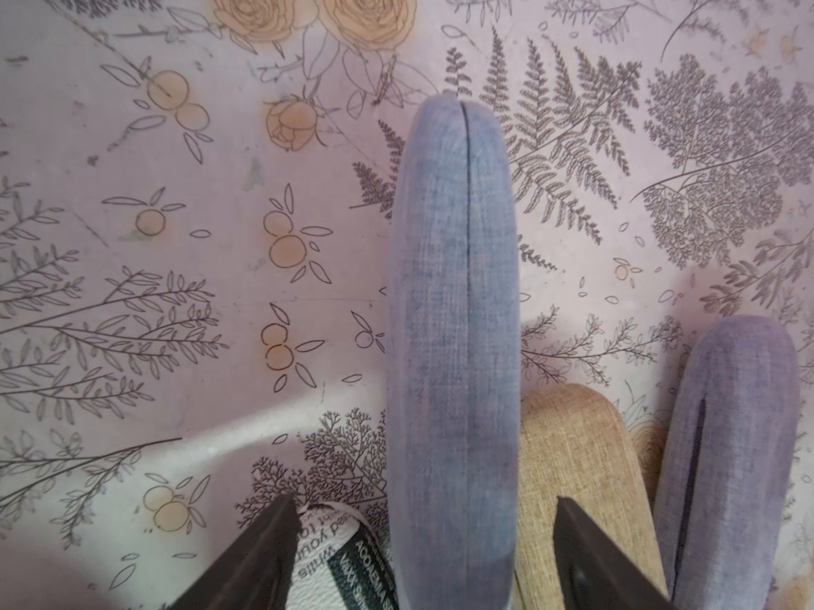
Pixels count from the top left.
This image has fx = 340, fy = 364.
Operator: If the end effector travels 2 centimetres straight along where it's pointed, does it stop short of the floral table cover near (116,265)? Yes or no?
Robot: yes
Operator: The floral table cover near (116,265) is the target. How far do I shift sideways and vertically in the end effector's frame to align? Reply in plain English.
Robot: To center the floral table cover near (116,265) on the tool axis, the gripper moves 0.103 metres left and 0.052 metres up.
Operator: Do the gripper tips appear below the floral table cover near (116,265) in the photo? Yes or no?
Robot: Yes.
